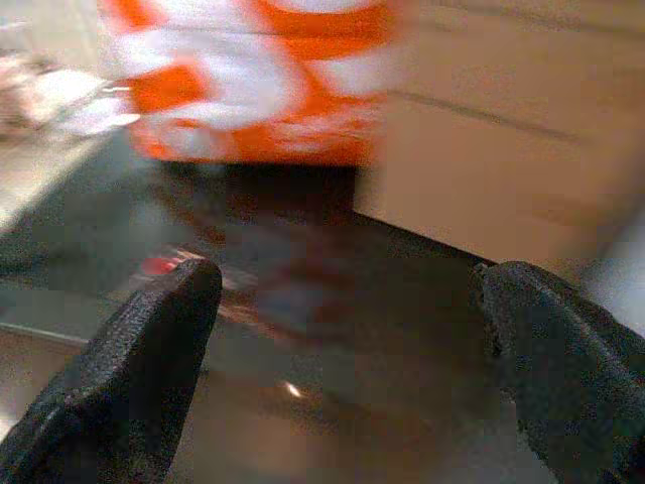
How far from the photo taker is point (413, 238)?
1.136 ft

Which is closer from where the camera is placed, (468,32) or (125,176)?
(468,32)

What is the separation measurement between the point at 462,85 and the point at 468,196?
0.08 m

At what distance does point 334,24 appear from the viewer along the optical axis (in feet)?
0.99

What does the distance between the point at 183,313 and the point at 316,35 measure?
28.4 cm

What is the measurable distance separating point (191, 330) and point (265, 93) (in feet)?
0.97

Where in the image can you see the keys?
(166,264)

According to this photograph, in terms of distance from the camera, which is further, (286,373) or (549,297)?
(286,373)

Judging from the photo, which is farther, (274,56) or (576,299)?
(274,56)

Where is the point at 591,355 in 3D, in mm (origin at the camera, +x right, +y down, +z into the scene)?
(43, 19, 66)

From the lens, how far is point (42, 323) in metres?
0.31

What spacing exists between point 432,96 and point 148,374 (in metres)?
0.25

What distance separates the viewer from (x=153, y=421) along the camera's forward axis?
0.220 feet

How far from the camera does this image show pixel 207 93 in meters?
0.35

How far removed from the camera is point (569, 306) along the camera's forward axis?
0.241 ft

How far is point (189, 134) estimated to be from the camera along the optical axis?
380 millimetres

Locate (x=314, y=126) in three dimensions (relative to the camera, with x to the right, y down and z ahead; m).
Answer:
(-0.007, -0.099, 0.364)

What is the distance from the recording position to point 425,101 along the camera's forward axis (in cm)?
26.7
